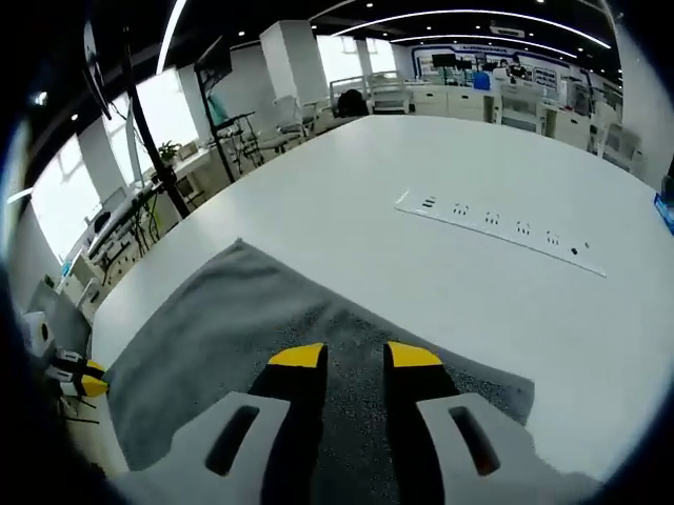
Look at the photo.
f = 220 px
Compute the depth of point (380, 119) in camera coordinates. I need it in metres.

The depth is 0.737 m.

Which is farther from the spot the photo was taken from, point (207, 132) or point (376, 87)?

Point (207, 132), I'd say.

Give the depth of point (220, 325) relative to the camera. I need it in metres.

About 0.192 m.

